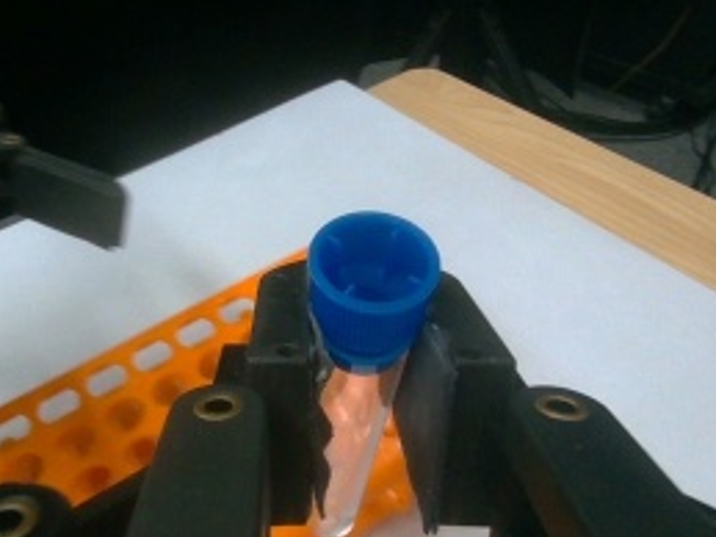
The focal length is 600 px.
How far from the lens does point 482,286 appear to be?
0.35 meters

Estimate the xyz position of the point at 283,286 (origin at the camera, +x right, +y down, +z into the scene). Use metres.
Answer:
(-0.011, 0.003, 0.088)

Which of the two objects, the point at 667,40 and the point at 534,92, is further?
the point at 534,92

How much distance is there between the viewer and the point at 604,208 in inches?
16.71

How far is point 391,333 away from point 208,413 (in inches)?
0.99

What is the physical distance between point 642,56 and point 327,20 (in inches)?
26.92

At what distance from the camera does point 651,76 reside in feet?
4.60

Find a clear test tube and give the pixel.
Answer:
[352, 419]

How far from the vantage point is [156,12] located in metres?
0.95

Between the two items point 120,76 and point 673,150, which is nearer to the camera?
point 120,76

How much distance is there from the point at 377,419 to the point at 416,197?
32.8 cm

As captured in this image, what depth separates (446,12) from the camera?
4.682 feet

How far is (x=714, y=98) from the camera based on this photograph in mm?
1491

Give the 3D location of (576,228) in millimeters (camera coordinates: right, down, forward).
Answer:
(132, -24, 382)

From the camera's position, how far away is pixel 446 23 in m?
1.45

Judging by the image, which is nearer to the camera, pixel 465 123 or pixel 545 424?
pixel 545 424

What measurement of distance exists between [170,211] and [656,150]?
1374 millimetres

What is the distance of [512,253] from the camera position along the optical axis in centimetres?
37.0
